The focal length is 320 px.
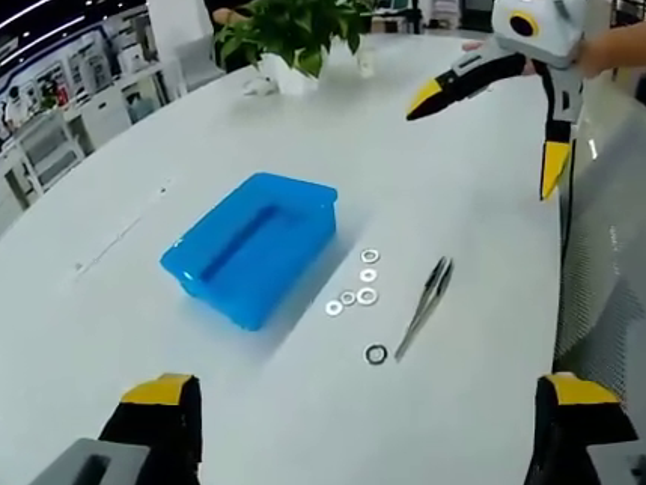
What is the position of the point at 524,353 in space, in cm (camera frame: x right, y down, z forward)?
(16.7, 9.5, 21.6)

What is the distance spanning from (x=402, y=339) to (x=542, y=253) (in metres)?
0.189

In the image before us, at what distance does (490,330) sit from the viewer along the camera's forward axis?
0.241 m

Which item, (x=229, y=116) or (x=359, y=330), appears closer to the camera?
(x=359, y=330)

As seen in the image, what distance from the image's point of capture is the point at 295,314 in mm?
290

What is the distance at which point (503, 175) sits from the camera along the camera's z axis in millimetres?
399

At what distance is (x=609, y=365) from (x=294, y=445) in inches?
10.30

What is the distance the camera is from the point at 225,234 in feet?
1.192

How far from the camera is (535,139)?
469mm

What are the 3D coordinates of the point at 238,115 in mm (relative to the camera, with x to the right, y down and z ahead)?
(-214, -309, 720)

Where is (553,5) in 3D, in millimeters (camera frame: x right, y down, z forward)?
(172, -189, 145)

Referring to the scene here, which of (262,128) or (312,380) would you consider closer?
(312,380)

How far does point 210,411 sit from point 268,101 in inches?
28.94

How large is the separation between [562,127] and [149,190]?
0.618 m

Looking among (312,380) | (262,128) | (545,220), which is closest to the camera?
(312,380)

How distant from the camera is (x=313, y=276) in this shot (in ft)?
1.052

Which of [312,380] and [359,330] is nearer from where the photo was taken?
[312,380]

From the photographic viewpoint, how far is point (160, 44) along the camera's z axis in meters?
2.745

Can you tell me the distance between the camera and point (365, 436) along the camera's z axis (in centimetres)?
19.9

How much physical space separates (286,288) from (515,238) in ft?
0.838

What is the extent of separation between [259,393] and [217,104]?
0.836 meters

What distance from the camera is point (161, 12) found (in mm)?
2446

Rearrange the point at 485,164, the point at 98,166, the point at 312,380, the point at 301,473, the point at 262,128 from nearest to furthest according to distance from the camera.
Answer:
the point at 301,473 < the point at 312,380 < the point at 485,164 < the point at 262,128 < the point at 98,166
